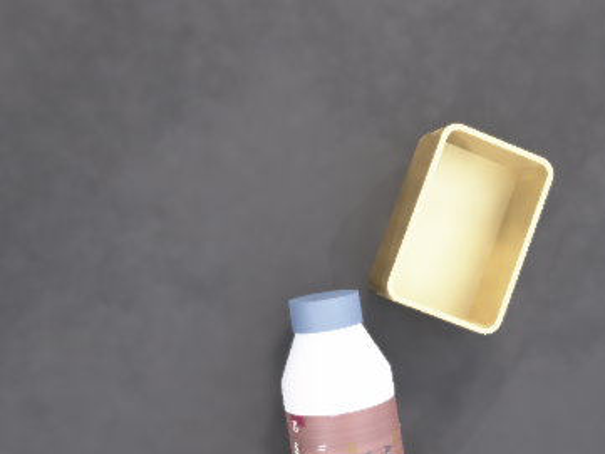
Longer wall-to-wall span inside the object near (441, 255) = 75mm
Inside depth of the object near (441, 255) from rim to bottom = 33mm
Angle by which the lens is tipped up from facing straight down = 8 deg
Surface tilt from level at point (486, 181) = 0 deg
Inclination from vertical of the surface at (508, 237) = 0 deg
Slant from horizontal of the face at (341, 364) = 26 deg
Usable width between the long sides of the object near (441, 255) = 48mm
